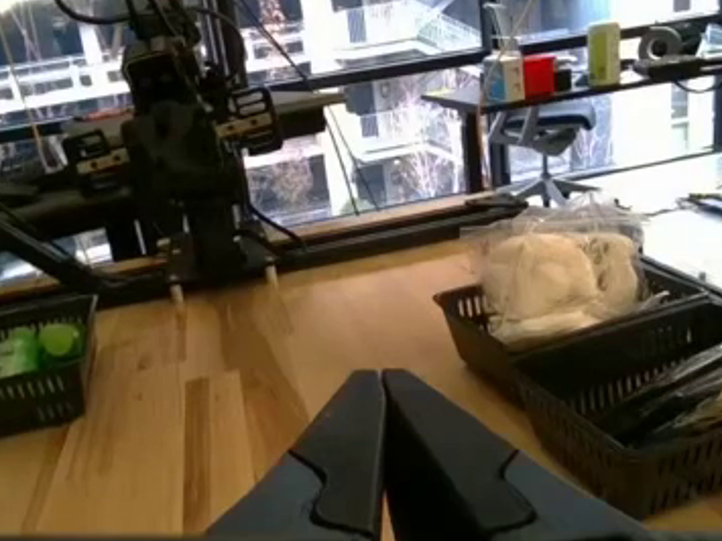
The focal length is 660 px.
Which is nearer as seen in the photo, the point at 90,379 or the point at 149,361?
the point at 90,379

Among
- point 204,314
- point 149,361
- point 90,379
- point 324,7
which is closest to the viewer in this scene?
point 90,379

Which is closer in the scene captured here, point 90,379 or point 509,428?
point 509,428

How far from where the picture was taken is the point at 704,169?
381.8cm

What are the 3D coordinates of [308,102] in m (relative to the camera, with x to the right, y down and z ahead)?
(-0.100, -0.309, 1.216)

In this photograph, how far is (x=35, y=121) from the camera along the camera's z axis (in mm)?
3362

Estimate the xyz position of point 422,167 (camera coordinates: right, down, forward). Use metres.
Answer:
(0.335, -0.576, 3.736)

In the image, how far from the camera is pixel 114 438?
0.47 meters

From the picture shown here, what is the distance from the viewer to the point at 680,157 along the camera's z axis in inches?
155.33

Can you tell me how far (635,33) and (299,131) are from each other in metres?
3.13

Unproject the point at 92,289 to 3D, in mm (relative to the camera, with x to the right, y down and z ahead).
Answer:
(-301, 22, 721)

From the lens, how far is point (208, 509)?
1.247 feet

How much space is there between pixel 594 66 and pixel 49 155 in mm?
2014

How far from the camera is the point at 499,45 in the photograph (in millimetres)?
3445

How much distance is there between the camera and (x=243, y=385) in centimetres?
52.0

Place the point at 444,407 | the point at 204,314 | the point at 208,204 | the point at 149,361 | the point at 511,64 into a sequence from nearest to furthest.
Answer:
the point at 444,407
the point at 149,361
the point at 204,314
the point at 208,204
the point at 511,64

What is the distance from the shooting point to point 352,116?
360.2 centimetres

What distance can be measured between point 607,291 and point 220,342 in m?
0.33

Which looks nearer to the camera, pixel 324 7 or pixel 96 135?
pixel 96 135

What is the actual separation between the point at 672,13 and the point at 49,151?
3.64 m

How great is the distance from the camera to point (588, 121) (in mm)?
3608

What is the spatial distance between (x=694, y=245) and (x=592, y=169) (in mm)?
981

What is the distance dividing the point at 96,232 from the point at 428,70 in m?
2.85
